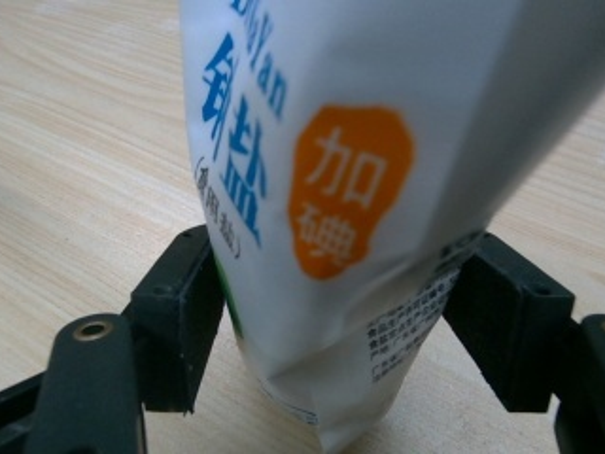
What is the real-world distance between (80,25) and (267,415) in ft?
0.965

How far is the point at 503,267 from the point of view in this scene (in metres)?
0.076

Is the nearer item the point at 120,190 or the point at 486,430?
the point at 486,430

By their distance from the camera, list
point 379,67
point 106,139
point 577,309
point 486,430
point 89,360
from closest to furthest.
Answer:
point 379,67
point 89,360
point 486,430
point 577,309
point 106,139

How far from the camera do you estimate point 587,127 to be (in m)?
0.231

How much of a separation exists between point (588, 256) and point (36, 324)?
21.8 centimetres

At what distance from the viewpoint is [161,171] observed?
0.640ft

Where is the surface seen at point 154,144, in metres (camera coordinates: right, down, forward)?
(-0.075, -0.042, 0.207)

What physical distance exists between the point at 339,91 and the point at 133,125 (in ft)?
0.678

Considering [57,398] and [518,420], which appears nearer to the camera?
[57,398]

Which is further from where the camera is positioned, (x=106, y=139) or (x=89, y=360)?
(x=106, y=139)

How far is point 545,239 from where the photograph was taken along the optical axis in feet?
0.582

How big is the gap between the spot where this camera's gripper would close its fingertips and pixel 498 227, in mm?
104

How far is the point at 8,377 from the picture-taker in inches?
5.18

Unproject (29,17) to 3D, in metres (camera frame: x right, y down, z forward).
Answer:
(-0.196, -0.150, 0.289)

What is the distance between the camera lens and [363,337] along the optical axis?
6.1 centimetres

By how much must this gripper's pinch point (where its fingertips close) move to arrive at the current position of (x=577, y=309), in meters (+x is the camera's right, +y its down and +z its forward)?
(0.097, 0.023, 0.044)

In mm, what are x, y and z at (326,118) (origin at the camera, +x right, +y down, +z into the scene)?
(2, -10, 39)

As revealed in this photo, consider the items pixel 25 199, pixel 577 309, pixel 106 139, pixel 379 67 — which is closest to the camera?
pixel 379 67

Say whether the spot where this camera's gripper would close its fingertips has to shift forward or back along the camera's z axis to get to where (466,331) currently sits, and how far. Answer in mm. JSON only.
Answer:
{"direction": "back", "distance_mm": 26}

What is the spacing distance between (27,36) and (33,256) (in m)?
0.195

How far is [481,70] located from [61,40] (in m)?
0.316

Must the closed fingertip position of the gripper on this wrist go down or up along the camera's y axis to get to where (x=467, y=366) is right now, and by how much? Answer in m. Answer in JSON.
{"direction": "down", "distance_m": 0.040}

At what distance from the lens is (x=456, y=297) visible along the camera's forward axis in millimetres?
91

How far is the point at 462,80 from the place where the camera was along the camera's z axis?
0.034m

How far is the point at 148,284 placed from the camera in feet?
0.233

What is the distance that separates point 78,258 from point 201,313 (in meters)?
0.110
